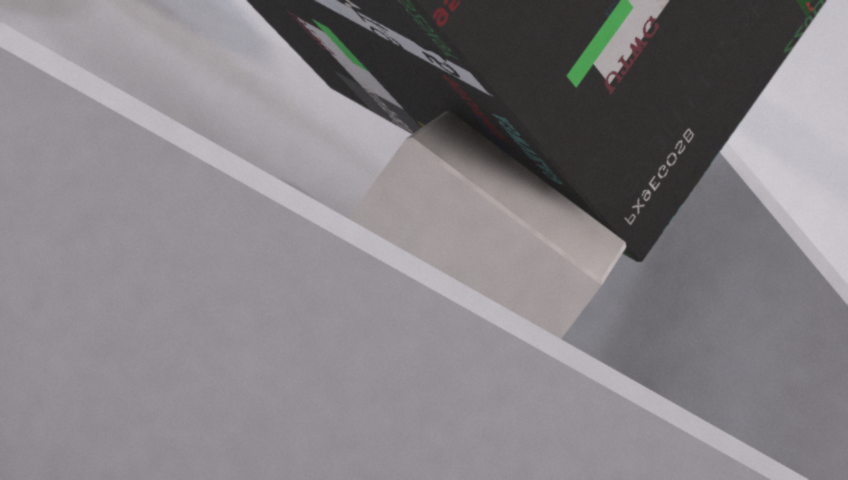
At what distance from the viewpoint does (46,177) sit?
44.2 cm

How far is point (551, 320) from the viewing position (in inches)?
25.31

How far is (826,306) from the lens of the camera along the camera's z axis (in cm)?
70.8

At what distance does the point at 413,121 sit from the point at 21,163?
1.010 ft

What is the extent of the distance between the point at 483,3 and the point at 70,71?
0.195 meters

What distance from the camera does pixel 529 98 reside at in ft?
2.137

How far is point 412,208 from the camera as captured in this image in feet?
2.114

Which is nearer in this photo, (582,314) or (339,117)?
(582,314)

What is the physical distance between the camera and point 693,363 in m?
0.744

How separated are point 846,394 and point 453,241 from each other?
0.358 feet

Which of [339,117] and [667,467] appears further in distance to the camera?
[339,117]

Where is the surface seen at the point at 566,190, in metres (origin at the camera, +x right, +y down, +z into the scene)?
(0.034, -0.012, 0.689)

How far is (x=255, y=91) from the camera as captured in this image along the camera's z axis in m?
0.837

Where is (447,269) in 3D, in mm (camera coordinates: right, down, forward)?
(5, 7, 645)

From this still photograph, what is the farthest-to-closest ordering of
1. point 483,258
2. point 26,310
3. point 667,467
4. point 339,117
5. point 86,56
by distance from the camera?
point 339,117 > point 86,56 > point 483,258 > point 667,467 > point 26,310

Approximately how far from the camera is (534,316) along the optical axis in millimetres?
643

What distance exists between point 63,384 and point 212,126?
1.046ft

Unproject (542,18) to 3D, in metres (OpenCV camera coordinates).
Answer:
(0.026, -0.049, 0.642)

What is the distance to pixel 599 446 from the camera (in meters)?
0.489

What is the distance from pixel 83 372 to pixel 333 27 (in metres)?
0.249

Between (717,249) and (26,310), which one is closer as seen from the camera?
(26,310)

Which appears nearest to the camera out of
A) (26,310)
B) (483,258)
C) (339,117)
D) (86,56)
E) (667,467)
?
(26,310)
